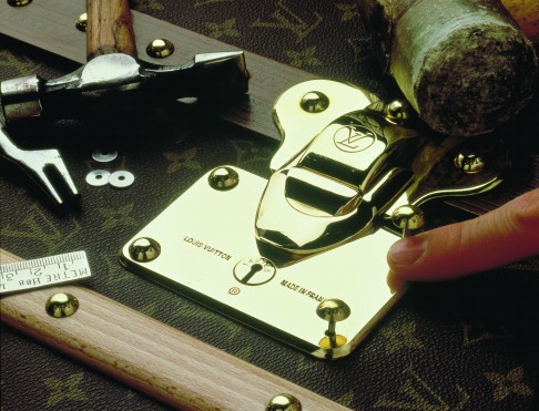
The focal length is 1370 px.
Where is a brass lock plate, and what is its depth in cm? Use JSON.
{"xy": [252, 279], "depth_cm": 48.1}
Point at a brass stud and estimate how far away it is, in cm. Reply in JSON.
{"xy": [333, 317], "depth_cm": 45.9}
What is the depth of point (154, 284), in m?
0.49
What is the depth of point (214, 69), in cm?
53.8
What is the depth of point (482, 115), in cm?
48.3
